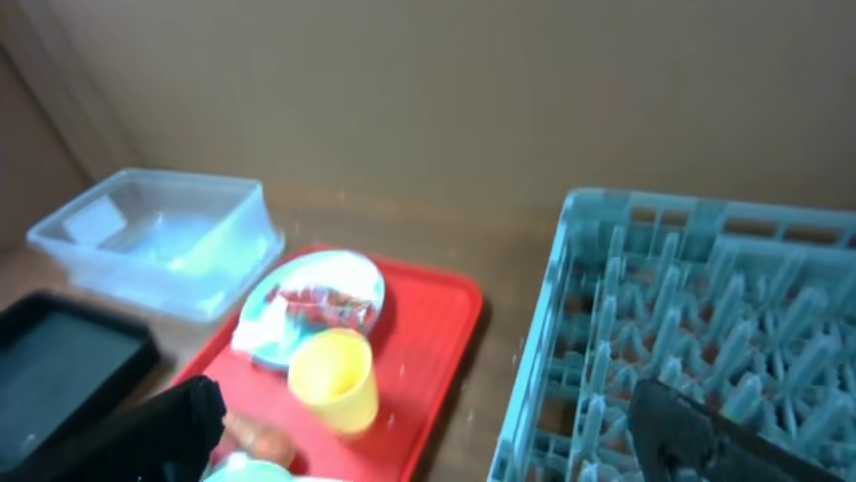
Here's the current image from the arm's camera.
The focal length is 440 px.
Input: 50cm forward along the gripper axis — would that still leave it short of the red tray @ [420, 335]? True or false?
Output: false
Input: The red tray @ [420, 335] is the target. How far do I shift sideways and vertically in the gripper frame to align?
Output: left: 0.6cm, down: 24.0cm
